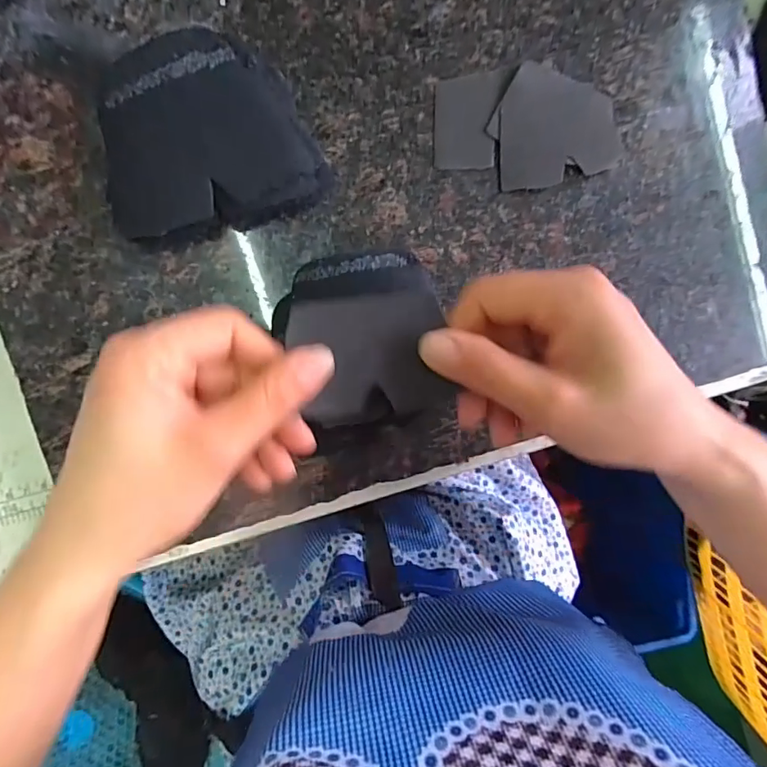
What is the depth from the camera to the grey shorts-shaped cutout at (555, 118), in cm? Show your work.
Edges: (487, 129), (618, 130)
Physical span parallel to the image plane ~ 8.2 cm
Span in the image = sqrt((618 - 487)**2 + (130 - 129)**2) = 131 px
Focal length ~ 480 px
Depth = focal length * physical span / span in the image = 480 * 8.2 / 131 = 30.0 cm
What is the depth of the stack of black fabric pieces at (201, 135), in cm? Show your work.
Edges: (106, 175), (332, 175)
Physical span parallel to the image plane ~ 12.3 cm
Span in the image = 332 - 106 = 226 px
Depth = focal length * physical span / span in the image = 480 * 12.3 / 226 = 26.1 cm
